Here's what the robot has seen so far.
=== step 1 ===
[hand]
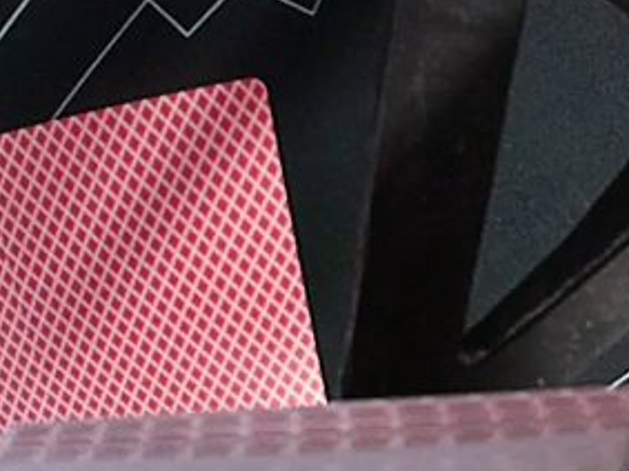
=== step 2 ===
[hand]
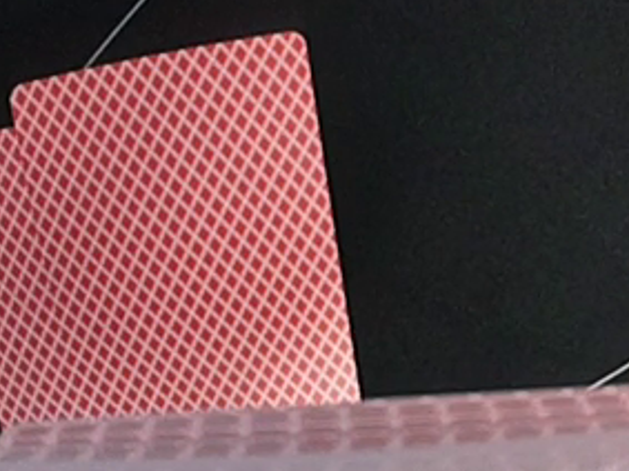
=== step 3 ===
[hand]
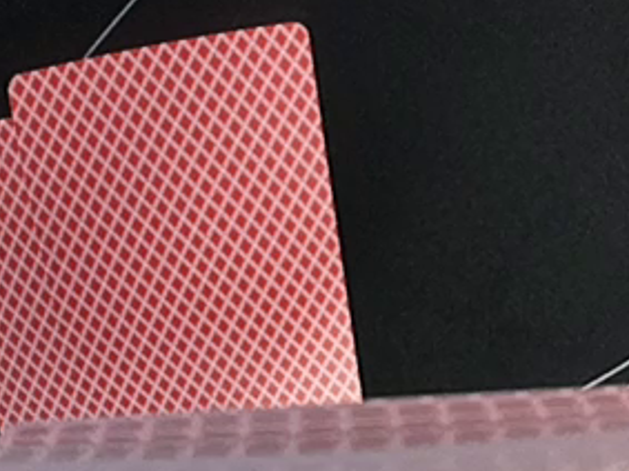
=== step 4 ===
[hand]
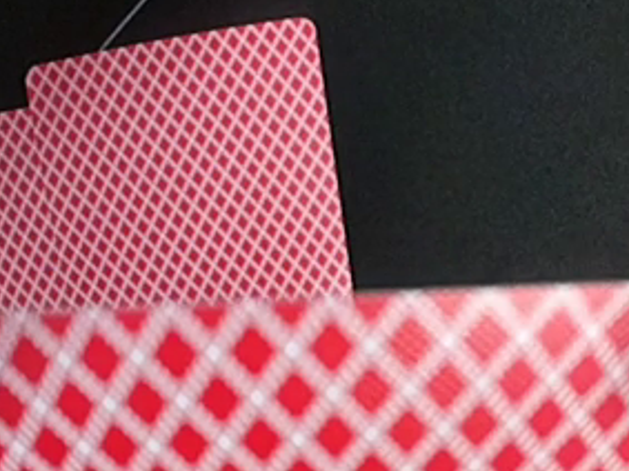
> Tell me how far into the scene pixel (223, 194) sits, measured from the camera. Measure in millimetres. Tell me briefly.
It's roughly 160 millimetres from the lens.
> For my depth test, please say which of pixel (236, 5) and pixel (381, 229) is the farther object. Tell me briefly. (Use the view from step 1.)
It would be pixel (236, 5).
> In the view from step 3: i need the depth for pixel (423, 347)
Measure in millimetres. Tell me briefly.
Somewhere near 165 millimetres.
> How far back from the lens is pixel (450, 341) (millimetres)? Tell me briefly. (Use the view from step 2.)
Pixel (450, 341) sits about 167 millimetres away.
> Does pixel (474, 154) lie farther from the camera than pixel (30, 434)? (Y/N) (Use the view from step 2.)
Y
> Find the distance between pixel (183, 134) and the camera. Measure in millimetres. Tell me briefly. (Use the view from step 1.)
Roughly 154 millimetres from the viewpoint.
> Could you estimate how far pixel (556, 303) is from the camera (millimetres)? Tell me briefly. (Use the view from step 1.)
Maybe 81 millimetres.
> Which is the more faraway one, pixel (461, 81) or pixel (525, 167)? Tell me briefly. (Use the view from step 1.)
Farther: pixel (525, 167)
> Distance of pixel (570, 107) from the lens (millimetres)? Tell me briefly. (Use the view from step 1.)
It's about 159 millimetres away.
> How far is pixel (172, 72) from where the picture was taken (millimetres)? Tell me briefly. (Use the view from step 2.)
150 millimetres, roughly.
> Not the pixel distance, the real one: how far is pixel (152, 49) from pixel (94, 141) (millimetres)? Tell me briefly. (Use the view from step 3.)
I'd say 22 millimetres.
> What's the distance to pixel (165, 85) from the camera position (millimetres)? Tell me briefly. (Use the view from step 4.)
Roughly 155 millimetres from the viewpoint.
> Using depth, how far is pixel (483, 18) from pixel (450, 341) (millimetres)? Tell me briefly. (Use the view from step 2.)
Looks like 72 millimetres.
